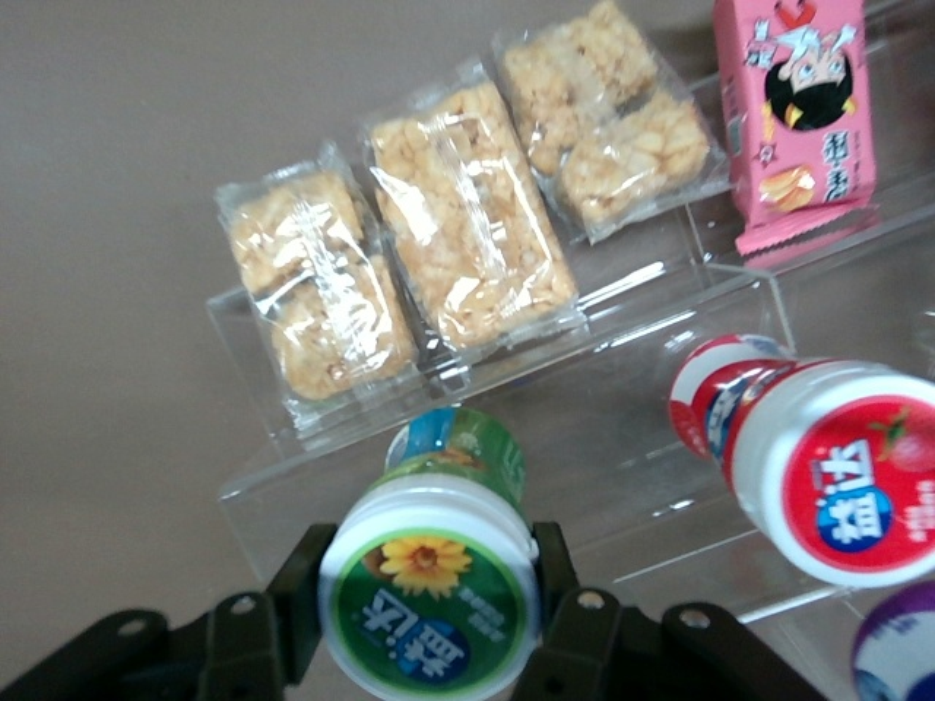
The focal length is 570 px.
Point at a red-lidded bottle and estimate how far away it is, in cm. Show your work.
Position in the image: (855, 475)
Opposite edges: (802, 361), (802, 570)
Size in the image = 570 − 361 = 209 px
True size ≈ 5.3 cm
Depth = focal length × true size ÷ size in the image = 570 × 5.3 ÷ 209 = 14.5 cm
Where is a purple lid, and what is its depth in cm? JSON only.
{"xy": [900, 657], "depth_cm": 14.6}
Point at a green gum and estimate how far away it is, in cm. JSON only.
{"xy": [428, 584], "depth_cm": 13.0}
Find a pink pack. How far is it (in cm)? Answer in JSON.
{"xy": [796, 104], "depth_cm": 21.8}
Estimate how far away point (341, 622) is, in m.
0.13
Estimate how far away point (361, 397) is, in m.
0.26
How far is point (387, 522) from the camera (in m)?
0.13
